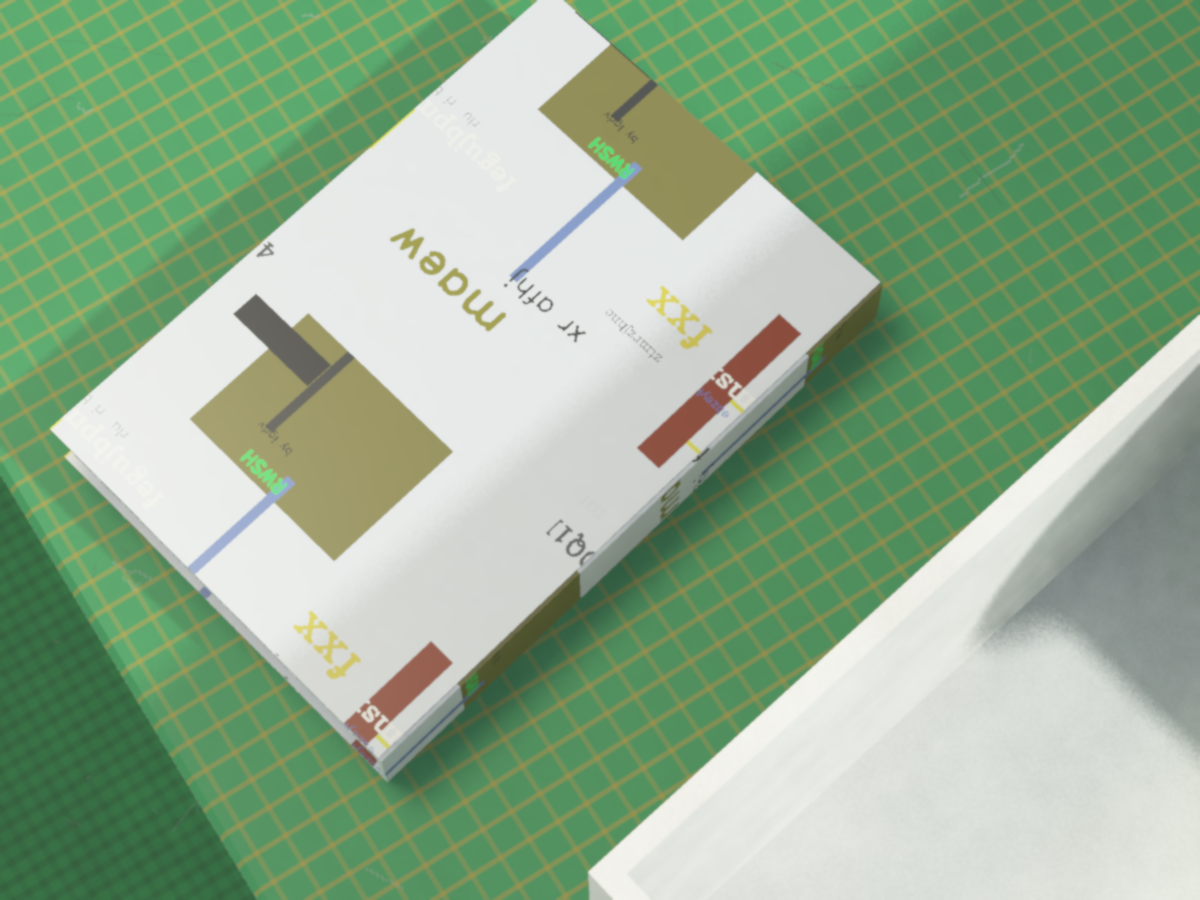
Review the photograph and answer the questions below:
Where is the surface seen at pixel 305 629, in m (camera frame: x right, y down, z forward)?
(-0.073, 0.044, 0.718)

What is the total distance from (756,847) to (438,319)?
15.8 cm

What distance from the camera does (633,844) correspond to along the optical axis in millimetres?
599

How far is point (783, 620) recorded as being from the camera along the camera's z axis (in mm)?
741

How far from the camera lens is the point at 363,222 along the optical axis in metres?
0.757

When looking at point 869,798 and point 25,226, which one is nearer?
point 869,798

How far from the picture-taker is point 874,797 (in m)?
0.722

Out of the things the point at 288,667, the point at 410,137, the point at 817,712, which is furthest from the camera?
the point at 410,137

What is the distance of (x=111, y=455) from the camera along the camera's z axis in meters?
0.735

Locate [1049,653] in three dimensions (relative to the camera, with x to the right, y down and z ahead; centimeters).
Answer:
(11.4, 5.1, 73.4)

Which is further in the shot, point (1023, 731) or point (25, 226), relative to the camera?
point (25, 226)

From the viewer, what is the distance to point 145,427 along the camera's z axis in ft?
2.419

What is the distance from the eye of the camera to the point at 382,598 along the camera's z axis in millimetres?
721

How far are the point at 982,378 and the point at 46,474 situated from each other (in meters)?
0.246

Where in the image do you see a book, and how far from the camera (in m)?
[468,379], 0.741 m

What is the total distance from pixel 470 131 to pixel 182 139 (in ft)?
0.271

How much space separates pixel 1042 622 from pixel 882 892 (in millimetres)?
81

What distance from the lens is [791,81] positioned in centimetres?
79.4
